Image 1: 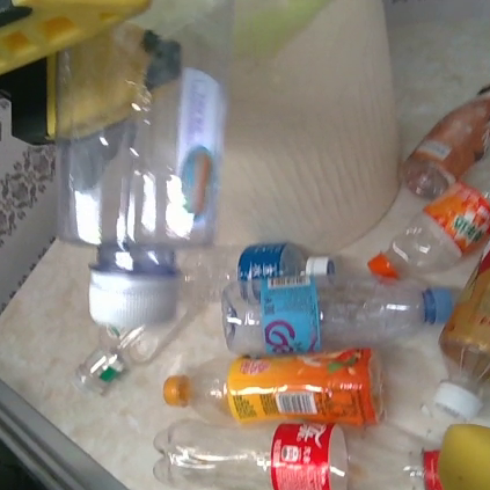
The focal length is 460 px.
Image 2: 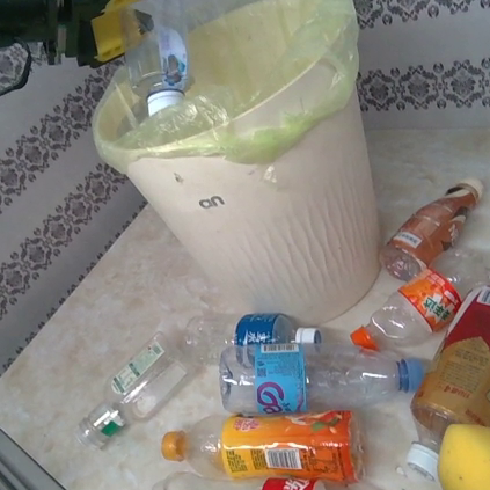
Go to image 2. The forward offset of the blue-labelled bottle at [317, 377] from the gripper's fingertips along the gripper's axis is 294 millimeters.
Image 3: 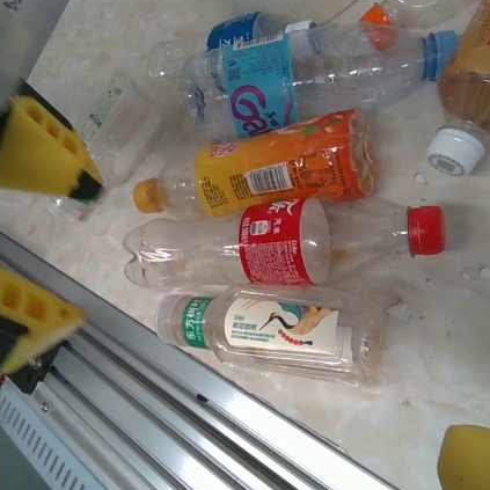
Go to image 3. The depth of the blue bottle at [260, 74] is 323 millimeters.
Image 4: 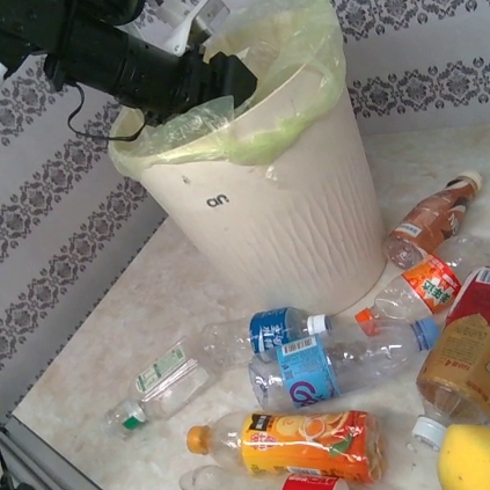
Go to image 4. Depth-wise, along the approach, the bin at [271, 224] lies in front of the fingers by 371 millimeters.
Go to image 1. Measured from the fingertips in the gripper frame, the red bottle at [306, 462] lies 69 millimeters right, 199 millimeters down and 174 millimeters forward.
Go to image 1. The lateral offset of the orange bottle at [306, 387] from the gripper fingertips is 76 millimeters right.
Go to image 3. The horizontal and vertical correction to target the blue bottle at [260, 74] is 34 millimeters right and 61 millimeters up.
